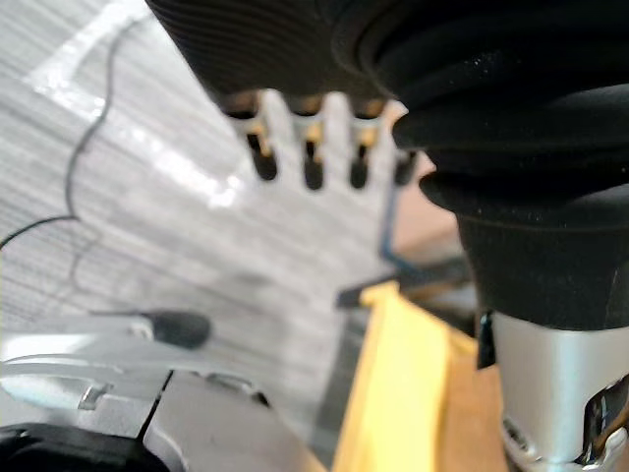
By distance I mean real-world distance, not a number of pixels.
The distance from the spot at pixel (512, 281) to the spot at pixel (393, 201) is 28.3 inches.
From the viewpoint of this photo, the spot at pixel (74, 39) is 21.7 inches away.
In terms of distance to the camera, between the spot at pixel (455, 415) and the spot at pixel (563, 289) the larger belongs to the spot at pixel (455, 415).
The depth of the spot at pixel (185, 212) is 23.2 inches.
